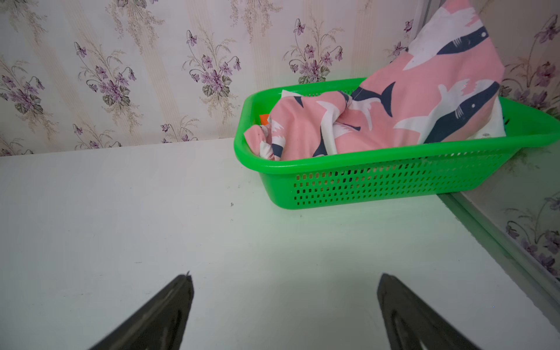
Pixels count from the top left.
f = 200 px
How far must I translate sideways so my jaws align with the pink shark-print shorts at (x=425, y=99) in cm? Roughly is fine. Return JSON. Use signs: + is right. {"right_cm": 17}
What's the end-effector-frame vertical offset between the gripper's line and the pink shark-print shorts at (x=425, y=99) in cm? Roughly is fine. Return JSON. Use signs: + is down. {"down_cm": -6}
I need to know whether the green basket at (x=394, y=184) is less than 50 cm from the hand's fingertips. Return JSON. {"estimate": true}
